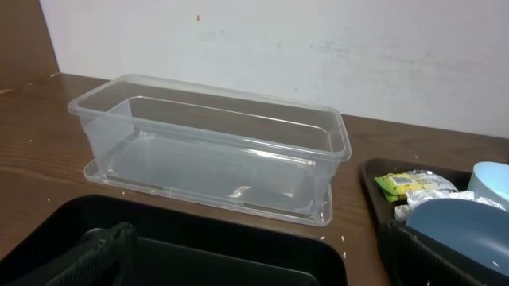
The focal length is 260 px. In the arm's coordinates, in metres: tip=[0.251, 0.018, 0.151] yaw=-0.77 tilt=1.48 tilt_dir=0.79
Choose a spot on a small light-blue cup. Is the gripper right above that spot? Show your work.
Small light-blue cup: at (488, 183)
Going straight down, the gripper lands: below the image
Offset right in the image ~ 0.331 m
Offset up in the image ~ 0.206 m
Image right, in the arm's axes = (cos(yaw), sin(yaw)) = (cos(-0.77), sin(-0.77)) = (0.718, -0.696)
Image up, in the arm's axes = (-sin(yaw), cos(yaw)) = (0.696, 0.718)
Move = offset right * image right + offset up * image up = 0.331 * (0.718, -0.696) + 0.206 * (0.696, 0.718) = (0.381, -0.082) m
New position = tip + move = (0.251, 0.018) + (0.381, -0.082) = (0.632, -0.064) m
Length of the move = sqrt(0.381**2 + (-0.082)**2) = 0.390 m
Lined up (within 0.02 m)? 0.390 >= 0.02, so no
